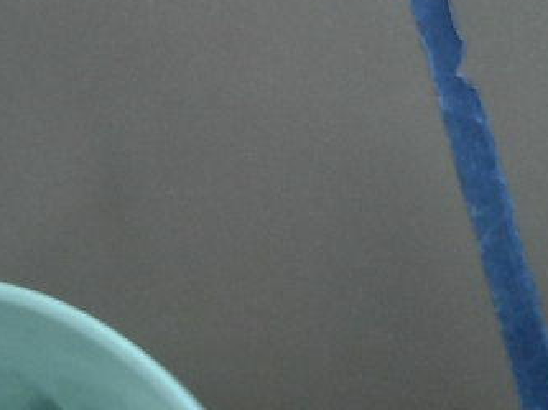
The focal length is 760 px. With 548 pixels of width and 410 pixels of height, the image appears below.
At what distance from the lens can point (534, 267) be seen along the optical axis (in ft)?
0.593

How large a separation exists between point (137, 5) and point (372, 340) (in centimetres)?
10.6

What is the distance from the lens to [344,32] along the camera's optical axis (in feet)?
0.636

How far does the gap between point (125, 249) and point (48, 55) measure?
2.30 inches

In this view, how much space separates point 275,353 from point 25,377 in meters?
0.060

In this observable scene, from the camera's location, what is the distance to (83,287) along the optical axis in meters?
0.192

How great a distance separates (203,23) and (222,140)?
0.106ft

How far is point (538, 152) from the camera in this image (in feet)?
0.605

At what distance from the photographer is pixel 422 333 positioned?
0.594 ft

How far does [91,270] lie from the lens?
0.192 m

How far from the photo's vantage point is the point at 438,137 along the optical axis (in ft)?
0.615

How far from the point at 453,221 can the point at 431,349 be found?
0.100ft

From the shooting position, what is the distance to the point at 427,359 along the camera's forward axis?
0.180 metres

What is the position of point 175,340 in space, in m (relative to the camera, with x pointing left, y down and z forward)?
(0.024, 0.033, 0.187)

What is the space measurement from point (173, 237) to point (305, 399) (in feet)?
0.165

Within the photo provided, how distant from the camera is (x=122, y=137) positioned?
19.7cm

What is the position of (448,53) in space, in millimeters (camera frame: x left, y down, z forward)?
(-43, -37, 190)

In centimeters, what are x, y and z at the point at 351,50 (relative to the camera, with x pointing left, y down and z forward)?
(-1.9, -3.9, 19.3)
